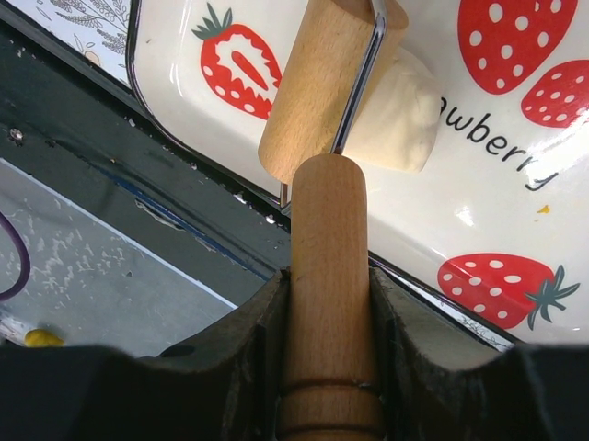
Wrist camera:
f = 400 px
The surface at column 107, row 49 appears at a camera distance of 248 millimetres.
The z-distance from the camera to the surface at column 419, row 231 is 252 millimetres.
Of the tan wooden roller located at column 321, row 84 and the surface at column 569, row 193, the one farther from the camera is the surface at column 569, row 193.
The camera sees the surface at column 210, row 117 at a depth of 250 millimetres.
